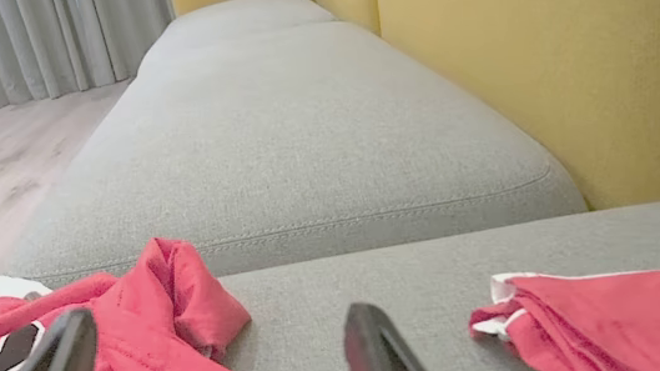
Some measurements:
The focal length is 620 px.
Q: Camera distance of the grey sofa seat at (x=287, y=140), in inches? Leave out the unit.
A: 26.1
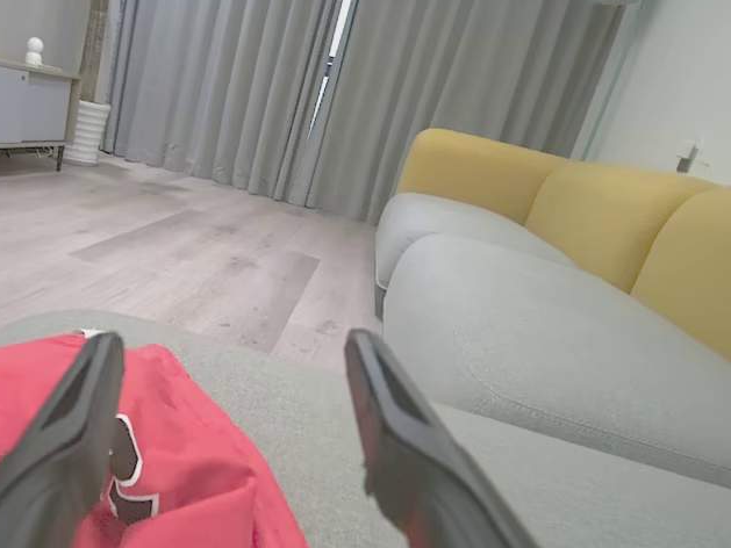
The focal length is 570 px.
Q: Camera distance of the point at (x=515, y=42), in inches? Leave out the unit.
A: 140.0
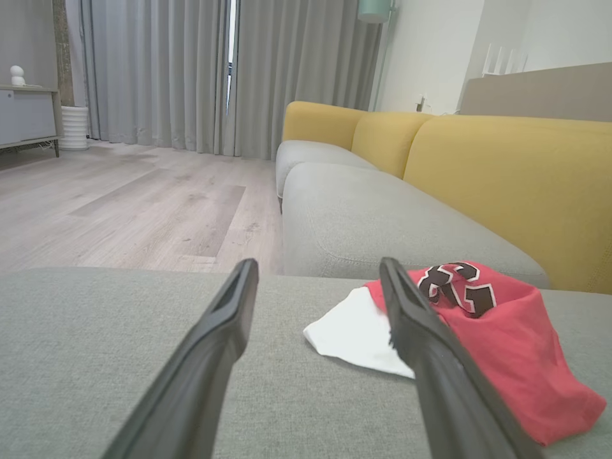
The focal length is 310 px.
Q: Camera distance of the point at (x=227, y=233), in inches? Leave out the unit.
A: 57.7
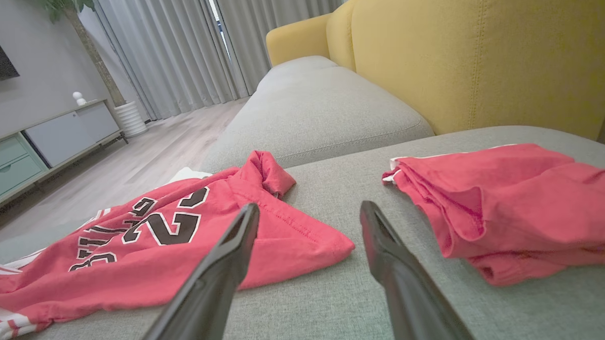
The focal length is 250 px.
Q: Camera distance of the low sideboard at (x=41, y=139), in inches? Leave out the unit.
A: 72.2
